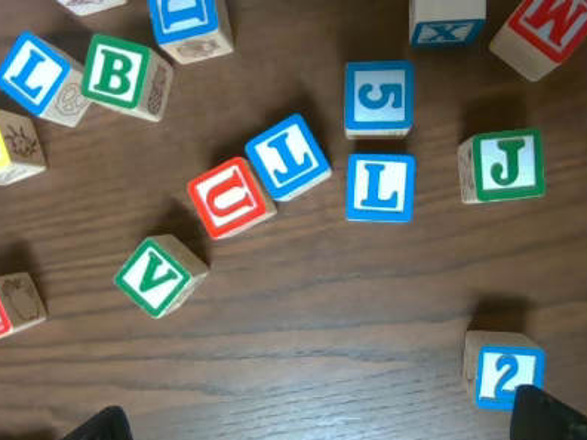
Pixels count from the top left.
distance camera the red-printed block at (234, 206)
Say it as you would aloud.
Two hundred twenty-five millimetres.

What gripper opening do I need for the red-printed block at (234, 206)? Say it as you would aloud.
Thirty-two millimetres.

